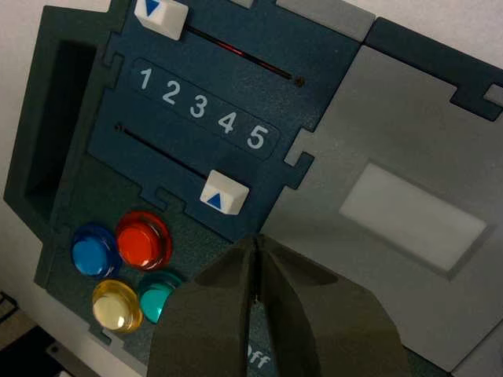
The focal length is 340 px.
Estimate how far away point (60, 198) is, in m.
0.19
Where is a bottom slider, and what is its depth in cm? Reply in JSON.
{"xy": [224, 193], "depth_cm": 13.9}
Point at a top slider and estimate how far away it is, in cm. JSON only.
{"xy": [159, 16], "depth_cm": 13.0}
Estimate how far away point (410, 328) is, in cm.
14.1
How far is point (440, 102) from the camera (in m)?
0.12
